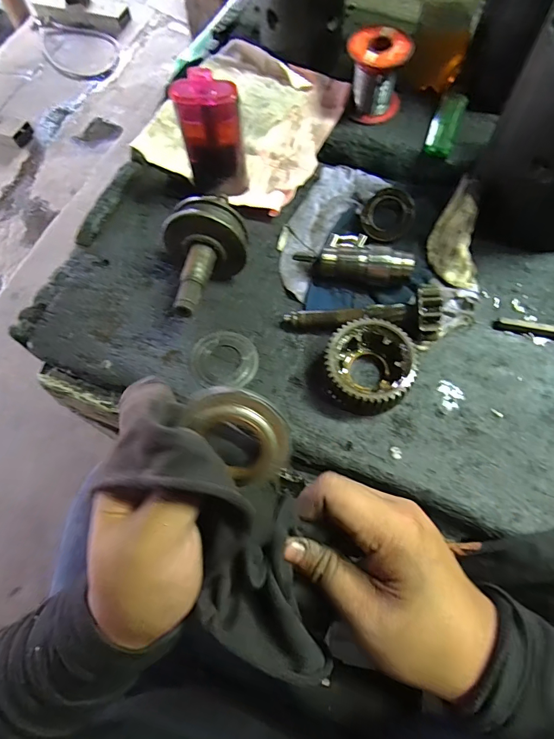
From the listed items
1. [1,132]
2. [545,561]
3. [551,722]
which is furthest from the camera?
[1,132]

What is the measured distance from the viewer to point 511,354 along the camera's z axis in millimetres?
306

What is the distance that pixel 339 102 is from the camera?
381mm

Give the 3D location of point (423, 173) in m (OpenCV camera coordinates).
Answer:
(0.136, -0.182, 0.375)

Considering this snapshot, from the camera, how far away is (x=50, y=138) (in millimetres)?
1919

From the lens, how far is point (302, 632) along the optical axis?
0.193m

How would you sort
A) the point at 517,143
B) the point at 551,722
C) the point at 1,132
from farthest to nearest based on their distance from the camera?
1. the point at 1,132
2. the point at 517,143
3. the point at 551,722

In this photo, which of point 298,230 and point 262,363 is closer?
point 262,363

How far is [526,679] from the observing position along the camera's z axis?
16.9 centimetres

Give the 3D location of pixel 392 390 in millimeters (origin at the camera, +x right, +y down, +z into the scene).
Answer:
(77, 14, 268)

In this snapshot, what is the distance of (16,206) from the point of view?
5.908ft

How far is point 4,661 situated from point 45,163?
2208 millimetres

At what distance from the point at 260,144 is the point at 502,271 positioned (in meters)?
0.236

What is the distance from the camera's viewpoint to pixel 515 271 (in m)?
0.326

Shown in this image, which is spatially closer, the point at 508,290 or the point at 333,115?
the point at 508,290

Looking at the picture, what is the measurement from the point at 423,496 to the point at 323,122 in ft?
1.115

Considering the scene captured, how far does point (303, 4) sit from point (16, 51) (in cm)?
259.2

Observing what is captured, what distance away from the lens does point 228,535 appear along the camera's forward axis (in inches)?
6.92

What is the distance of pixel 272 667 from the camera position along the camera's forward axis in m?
0.190

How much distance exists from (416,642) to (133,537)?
0.128 metres

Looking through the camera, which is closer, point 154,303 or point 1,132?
point 154,303

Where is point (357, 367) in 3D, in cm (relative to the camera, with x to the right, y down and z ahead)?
(6.0, -0.2, 30.6)
